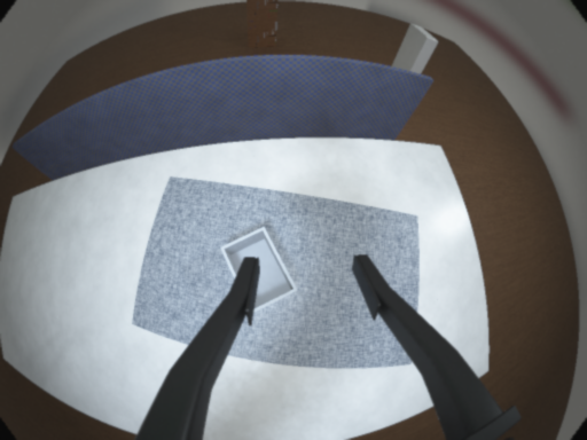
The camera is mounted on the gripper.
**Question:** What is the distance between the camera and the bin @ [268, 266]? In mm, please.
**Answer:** Maybe 400 mm.

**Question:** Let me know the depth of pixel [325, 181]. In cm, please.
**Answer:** About 47.5 cm from the camera.

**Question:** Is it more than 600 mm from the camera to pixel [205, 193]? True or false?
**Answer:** false

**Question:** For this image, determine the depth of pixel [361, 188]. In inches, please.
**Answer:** 18.8 in.

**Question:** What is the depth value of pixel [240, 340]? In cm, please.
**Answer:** Looks like 35.0 cm.

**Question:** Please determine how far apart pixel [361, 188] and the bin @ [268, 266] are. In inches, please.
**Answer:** Roughly 10.5 in.

